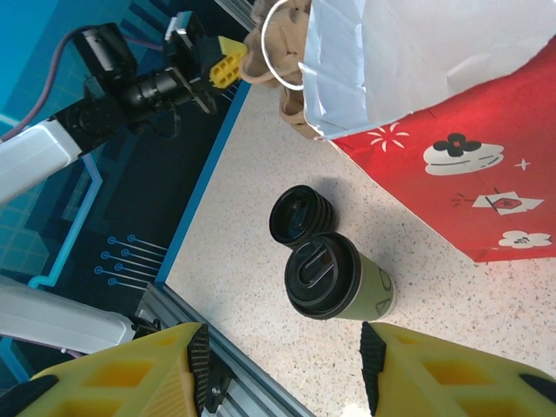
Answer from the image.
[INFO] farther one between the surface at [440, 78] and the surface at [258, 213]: surface at [258, 213]
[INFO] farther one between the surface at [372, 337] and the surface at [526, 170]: surface at [526, 170]
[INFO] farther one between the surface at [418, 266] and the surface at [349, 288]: surface at [418, 266]
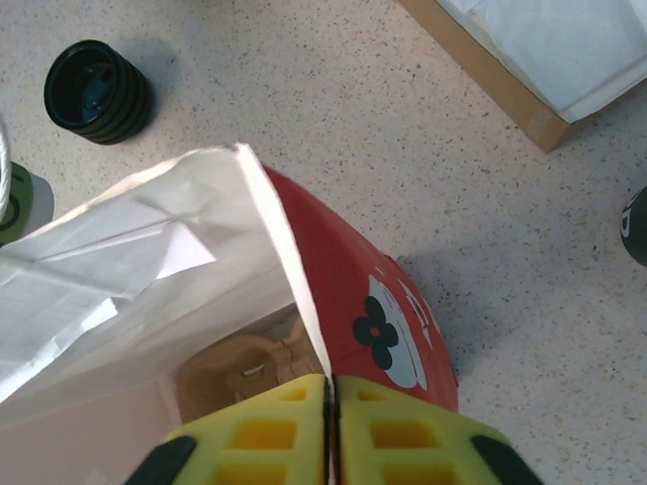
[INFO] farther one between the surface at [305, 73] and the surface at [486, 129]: surface at [305, 73]
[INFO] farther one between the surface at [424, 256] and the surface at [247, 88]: surface at [247, 88]
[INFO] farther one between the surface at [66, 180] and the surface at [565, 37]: surface at [66, 180]
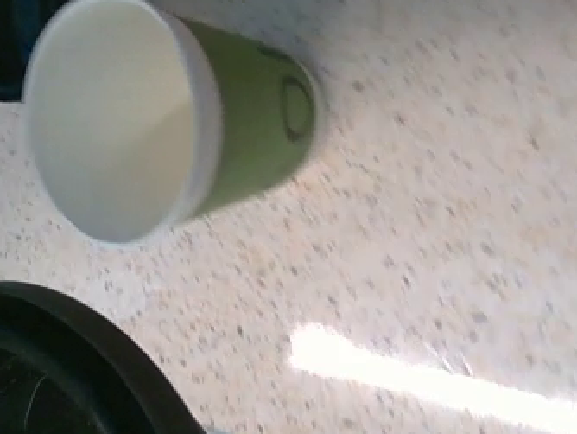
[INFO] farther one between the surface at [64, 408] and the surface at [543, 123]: surface at [543, 123]
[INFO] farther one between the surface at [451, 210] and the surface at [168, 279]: surface at [168, 279]
